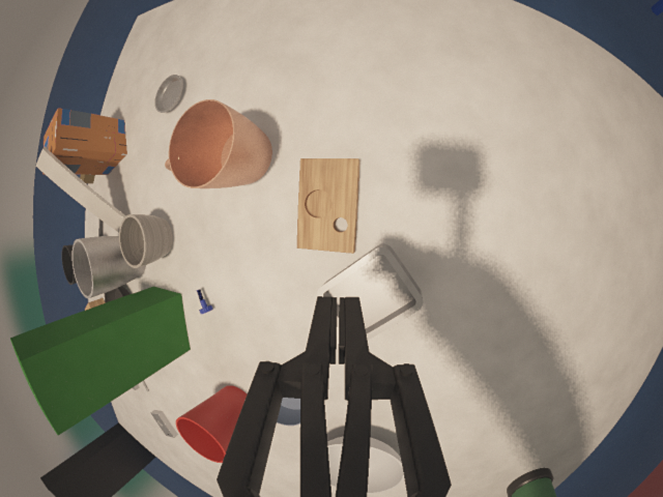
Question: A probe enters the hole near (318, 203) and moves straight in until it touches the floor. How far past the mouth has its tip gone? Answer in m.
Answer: ~0.006 metres

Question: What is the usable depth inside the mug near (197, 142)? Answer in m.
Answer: ~0.078 metres

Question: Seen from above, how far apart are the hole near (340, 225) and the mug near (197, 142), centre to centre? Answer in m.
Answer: ~0.138 metres

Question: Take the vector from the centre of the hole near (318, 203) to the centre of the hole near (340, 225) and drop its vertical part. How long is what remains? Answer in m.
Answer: ~0.031 metres

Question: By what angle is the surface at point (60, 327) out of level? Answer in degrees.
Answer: ~90 deg

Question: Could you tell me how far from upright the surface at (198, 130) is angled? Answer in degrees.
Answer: ~4 deg

